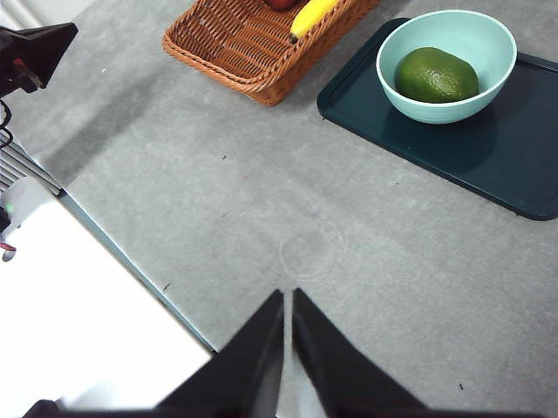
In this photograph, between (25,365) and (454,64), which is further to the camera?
(25,365)

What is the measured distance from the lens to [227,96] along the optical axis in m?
0.51

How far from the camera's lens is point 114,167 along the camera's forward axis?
0.51 m

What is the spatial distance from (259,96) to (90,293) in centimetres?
28.5

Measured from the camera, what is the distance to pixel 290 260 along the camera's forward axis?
37.4 centimetres

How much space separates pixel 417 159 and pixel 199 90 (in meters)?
0.31

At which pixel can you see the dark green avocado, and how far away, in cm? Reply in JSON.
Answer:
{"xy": [436, 76], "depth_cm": 36.0}

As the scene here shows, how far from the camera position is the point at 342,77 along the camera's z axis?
0.47 m

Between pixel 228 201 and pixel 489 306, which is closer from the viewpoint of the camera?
pixel 489 306

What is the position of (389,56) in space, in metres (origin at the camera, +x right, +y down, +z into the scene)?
(0.103, -0.152, 0.395)

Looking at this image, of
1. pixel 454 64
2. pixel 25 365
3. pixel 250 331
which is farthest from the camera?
pixel 25 365

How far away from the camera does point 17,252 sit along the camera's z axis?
0.48m

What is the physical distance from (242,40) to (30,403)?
493 millimetres

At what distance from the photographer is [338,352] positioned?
0.274 feet

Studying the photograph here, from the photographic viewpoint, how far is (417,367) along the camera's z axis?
11.90 inches

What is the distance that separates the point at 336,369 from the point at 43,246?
0.50m

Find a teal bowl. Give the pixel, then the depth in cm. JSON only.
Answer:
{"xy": [493, 39], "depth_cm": 36.9}

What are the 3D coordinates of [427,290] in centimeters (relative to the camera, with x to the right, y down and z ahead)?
(11.7, 6.9, 32.7)

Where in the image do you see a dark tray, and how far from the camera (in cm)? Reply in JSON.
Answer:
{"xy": [488, 166], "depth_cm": 36.1}

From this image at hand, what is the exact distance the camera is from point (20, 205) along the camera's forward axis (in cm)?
52.3
